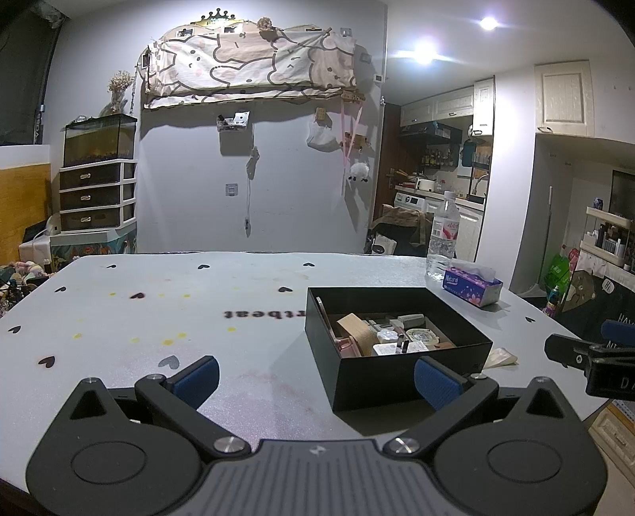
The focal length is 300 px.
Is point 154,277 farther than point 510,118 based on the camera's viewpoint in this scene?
No

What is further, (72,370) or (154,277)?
(154,277)

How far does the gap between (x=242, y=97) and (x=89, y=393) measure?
1.318 metres

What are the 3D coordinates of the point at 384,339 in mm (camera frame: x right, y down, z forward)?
(85, 62, 363)

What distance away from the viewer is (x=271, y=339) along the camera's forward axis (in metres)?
0.409

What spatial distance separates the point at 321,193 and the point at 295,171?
155mm

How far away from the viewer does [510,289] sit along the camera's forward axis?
167.9 cm

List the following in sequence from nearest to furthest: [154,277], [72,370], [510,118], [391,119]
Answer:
[72,370] < [154,277] < [510,118] < [391,119]

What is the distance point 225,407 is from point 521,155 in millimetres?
2096

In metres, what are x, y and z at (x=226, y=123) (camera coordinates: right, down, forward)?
(-0.390, -0.718, 1.090)

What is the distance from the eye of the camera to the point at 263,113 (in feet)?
3.689

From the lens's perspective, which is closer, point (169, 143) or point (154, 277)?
point (154, 277)

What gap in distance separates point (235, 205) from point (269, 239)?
227 mm

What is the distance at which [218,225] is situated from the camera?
129.0cm

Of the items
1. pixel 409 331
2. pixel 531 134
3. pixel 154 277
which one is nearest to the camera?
pixel 409 331

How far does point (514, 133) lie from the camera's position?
1462 mm

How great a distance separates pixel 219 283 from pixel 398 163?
11.010 ft

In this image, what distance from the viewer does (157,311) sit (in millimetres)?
447

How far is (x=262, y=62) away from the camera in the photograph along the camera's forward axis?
3.275 ft

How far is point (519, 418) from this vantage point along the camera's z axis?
0.201ft

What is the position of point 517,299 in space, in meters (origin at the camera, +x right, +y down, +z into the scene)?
(0.509, 0.025, 0.630)

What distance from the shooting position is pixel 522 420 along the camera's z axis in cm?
6.0

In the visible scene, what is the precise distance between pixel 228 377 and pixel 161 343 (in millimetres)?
122
